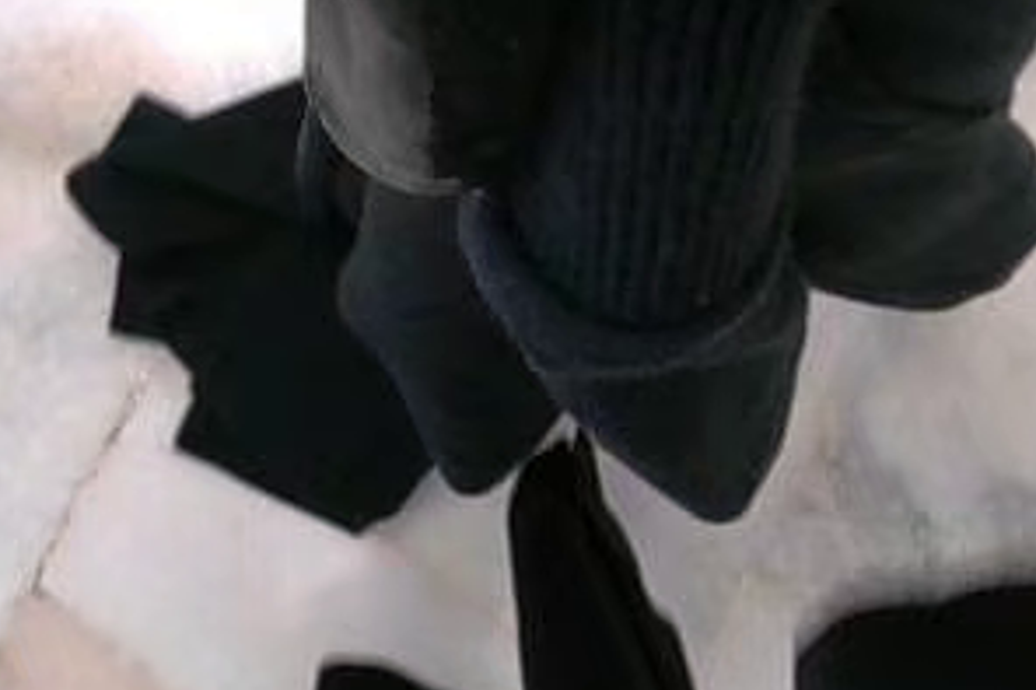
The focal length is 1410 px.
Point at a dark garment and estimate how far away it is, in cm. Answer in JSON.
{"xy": [225, 281], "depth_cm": 58.0}
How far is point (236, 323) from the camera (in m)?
0.580
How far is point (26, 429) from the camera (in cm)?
58.8
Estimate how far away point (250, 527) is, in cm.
58.9
